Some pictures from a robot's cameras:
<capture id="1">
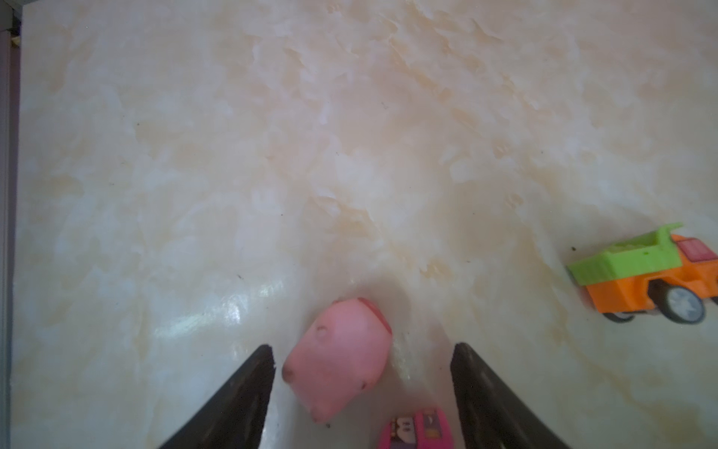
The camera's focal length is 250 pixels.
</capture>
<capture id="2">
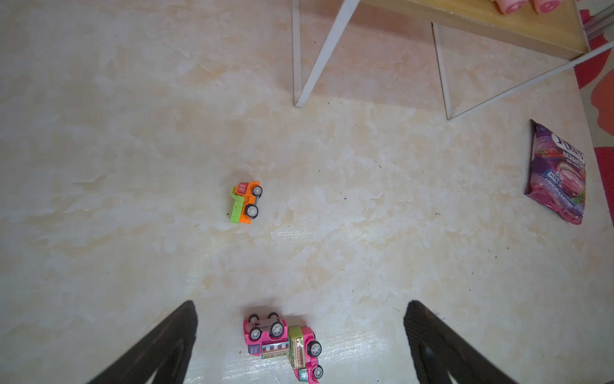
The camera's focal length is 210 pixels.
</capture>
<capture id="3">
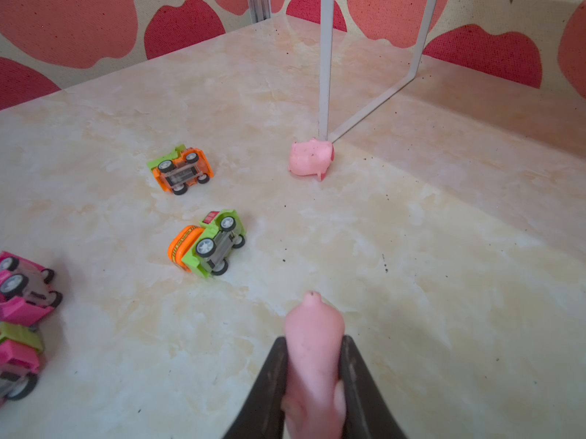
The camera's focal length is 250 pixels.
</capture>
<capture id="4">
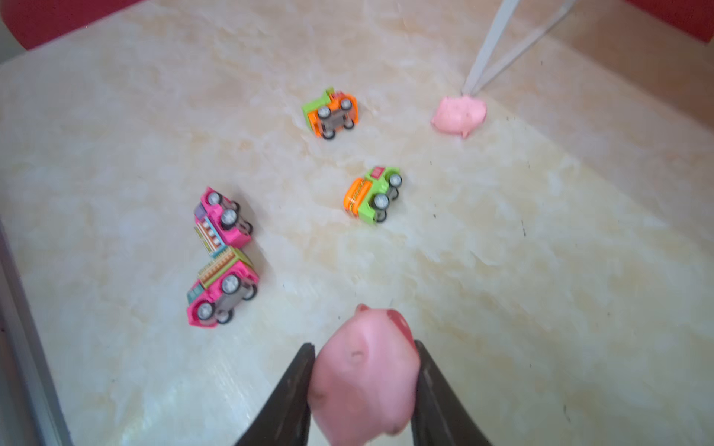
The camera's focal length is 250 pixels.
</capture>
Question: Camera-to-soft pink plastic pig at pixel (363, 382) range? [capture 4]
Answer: 0.081 m

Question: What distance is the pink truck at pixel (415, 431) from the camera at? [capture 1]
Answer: 0.094 m

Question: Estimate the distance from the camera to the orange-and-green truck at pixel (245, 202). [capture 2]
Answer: 0.242 m

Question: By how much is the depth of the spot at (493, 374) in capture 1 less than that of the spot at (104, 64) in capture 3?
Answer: 0.389 m

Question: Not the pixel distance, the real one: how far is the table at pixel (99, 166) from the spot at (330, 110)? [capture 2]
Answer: 0.289 m

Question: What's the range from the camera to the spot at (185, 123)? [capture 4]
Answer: 0.262 m

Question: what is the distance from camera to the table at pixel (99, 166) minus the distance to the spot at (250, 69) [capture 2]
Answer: -0.068 m

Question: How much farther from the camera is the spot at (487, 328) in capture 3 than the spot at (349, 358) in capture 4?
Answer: 0.067 m

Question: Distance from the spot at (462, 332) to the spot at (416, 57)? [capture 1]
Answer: 0.158 m

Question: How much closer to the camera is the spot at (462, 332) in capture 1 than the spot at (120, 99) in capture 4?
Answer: 0.154 m

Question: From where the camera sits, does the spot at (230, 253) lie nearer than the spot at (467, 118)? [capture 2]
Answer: yes

